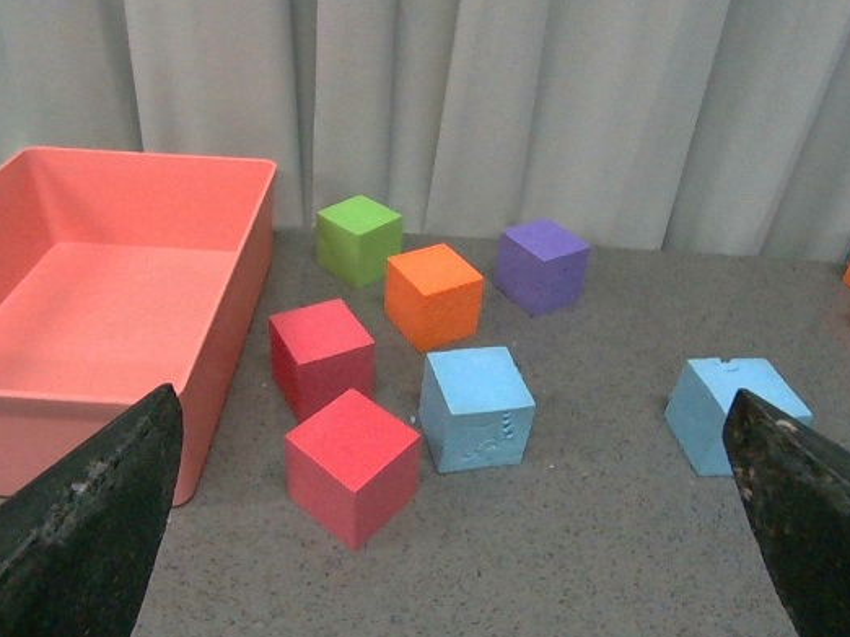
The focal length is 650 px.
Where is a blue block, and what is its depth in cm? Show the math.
Location: (477, 403)
Endpoints: (470, 349), (483, 466)
Size in the image = sqrt((483 - 470)**2 + (466 - 349)**2) = 118 px
Physical size ~ 8.0 cm
Distance from the camera = focal length * physical size / size in the image = 650 * 8.0 / 118 = 44.1 cm
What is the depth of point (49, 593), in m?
0.068
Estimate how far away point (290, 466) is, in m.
0.399
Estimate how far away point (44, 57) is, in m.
0.622
